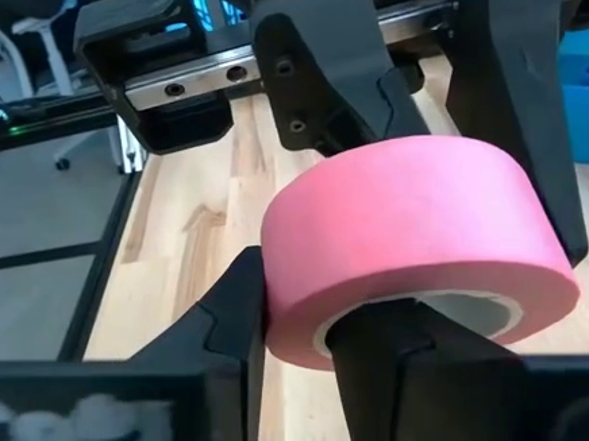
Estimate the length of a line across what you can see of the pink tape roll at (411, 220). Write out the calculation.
True size ≈ 5.1 cm
Edges: (265, 268), (549, 226)
Size in the image = √((549 − 265)² + (268 − 226)²) = 287 px
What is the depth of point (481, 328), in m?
0.09
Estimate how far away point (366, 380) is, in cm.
7.8
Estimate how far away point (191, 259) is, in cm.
35.4
